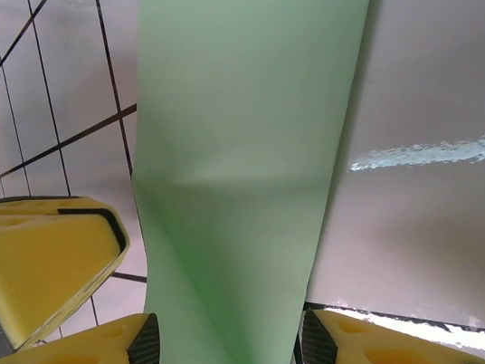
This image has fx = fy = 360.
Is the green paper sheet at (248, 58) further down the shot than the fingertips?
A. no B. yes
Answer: A
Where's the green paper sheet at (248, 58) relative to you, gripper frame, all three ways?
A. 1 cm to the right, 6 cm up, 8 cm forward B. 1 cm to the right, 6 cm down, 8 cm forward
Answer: A
